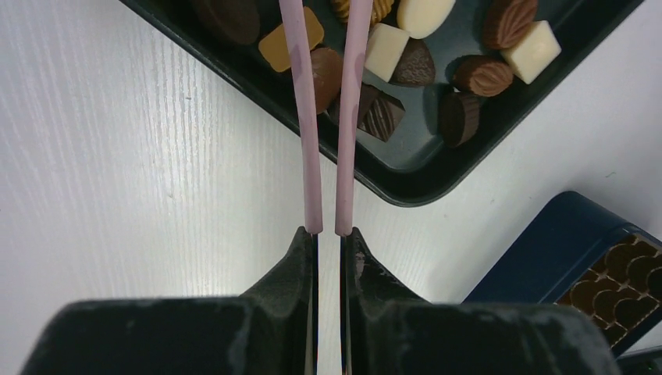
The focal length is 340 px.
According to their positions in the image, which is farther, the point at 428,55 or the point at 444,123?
the point at 444,123

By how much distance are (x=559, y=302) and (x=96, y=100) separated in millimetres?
379

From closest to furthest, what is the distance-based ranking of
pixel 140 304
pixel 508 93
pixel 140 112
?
pixel 140 304 → pixel 140 112 → pixel 508 93

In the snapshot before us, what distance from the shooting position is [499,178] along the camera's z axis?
270mm

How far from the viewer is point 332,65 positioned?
0.175 m

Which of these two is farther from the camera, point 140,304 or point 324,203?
point 324,203

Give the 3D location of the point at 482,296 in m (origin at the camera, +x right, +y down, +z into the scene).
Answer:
(0.140, 0.104, 0.324)

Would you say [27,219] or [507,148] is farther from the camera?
[507,148]

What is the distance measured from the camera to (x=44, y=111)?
16.7cm

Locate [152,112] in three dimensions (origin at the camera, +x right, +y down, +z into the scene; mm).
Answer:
(-99, -41, 180)

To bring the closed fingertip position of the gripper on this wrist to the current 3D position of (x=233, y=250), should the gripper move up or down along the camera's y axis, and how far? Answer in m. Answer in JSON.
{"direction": "down", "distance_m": 0.025}

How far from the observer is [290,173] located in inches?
8.63

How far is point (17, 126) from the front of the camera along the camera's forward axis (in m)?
0.167

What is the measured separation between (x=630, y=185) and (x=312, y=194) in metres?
0.352

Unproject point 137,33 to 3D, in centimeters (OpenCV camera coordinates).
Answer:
(-9.6, -7.5, 16.1)

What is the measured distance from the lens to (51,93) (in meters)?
0.164

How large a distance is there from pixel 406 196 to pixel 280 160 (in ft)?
0.284

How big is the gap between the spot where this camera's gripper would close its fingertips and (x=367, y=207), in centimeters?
10.3

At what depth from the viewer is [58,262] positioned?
207 mm

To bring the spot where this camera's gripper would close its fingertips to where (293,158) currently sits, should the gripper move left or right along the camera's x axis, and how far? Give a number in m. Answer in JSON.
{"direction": "left", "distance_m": 0.025}

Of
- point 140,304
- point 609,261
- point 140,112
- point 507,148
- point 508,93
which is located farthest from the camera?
point 609,261

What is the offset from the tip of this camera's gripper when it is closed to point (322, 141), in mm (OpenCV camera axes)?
(-6, -45, 40)

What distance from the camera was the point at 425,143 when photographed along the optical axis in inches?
9.21

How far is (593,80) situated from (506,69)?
0.312ft

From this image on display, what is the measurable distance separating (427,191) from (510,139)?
8.2 centimetres

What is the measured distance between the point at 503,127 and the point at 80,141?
0.248m

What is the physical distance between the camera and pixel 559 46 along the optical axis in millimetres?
207
